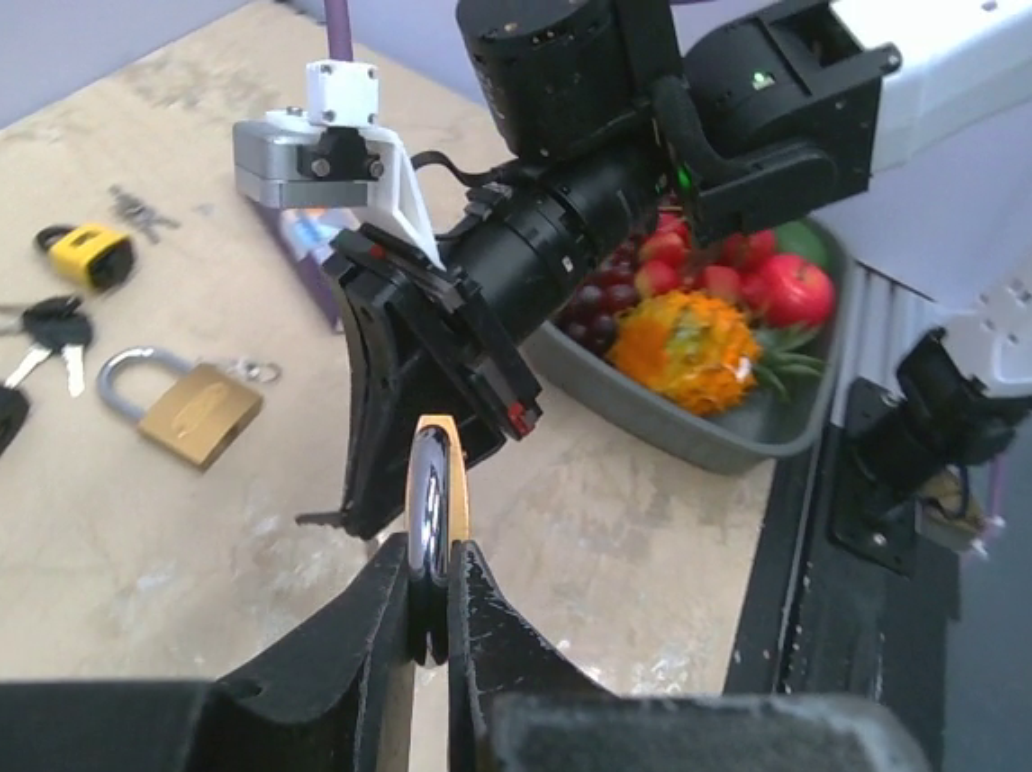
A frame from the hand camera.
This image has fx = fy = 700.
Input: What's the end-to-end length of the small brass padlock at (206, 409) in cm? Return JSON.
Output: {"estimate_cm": 10}
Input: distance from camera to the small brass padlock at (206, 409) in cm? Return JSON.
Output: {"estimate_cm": 46}
